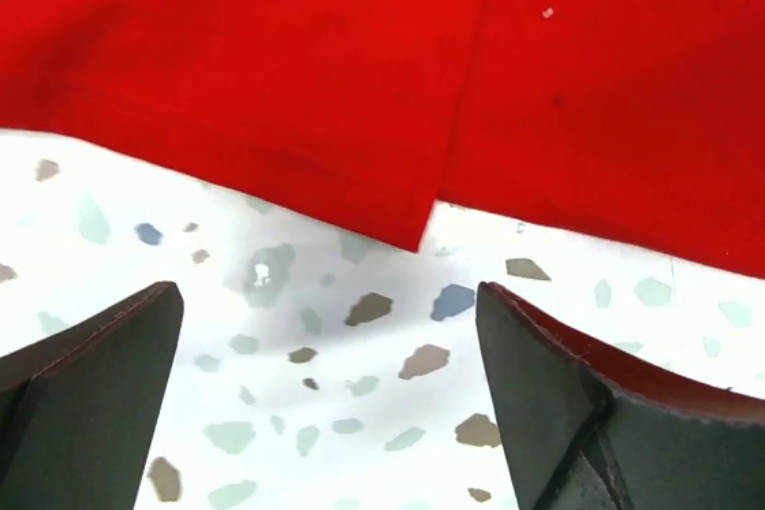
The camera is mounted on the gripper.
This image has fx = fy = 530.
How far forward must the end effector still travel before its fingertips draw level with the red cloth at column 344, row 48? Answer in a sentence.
Along the gripper's pointing direction, the red cloth at column 344, row 48 lies ahead of the fingertips by 8.4 centimeters.
